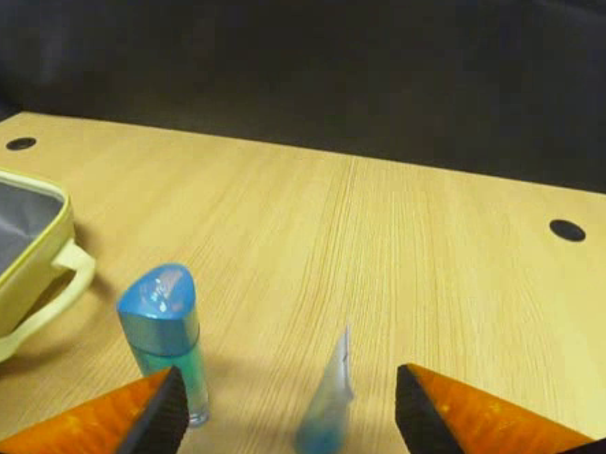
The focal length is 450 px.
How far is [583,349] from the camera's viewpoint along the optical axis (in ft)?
1.136

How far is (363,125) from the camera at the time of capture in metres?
0.609

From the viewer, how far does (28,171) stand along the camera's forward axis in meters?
0.548

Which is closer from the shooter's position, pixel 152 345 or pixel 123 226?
pixel 152 345

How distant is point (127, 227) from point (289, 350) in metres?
0.244

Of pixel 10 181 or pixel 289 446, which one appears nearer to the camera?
pixel 289 446

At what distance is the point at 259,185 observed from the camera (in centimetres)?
56.3

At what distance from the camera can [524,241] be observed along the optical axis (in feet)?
1.617

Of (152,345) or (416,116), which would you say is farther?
(416,116)

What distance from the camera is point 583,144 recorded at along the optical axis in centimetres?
54.3

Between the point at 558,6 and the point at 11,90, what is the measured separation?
926 mm

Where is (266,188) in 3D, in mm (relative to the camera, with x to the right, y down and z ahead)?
(-47, -55, 557)

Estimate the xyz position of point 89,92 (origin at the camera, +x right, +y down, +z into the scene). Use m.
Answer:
(-0.364, -0.253, 0.658)

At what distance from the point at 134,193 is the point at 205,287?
20.6 centimetres

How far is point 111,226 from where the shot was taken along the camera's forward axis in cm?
46.4

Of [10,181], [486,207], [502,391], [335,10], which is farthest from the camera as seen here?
[486,207]

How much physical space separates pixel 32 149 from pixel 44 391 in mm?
496

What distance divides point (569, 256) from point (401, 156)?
0.964 ft

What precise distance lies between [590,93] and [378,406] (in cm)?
51.9

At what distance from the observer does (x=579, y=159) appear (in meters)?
0.561

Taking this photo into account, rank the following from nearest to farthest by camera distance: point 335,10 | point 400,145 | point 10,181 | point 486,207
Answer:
point 10,181, point 335,10, point 486,207, point 400,145

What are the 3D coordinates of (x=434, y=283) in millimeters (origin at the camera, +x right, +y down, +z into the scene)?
(131, 66, 426)

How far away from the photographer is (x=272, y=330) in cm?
36.3
